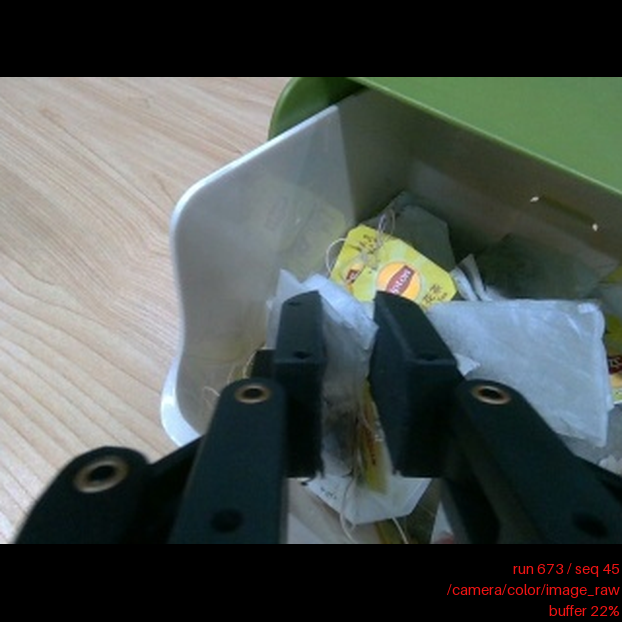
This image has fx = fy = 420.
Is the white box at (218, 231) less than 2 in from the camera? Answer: no
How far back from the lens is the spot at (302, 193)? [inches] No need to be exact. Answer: 5 in
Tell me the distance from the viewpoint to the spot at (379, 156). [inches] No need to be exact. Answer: 6 in
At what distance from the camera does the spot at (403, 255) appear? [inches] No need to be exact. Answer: 6 in
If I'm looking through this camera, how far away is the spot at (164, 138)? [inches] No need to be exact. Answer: 12 in
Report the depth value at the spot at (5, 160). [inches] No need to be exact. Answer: 11 in
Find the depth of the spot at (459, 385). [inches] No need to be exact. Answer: 3 in
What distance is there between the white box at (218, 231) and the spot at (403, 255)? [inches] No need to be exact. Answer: 3 in
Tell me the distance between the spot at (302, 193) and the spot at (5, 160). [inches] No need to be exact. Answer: 10 in
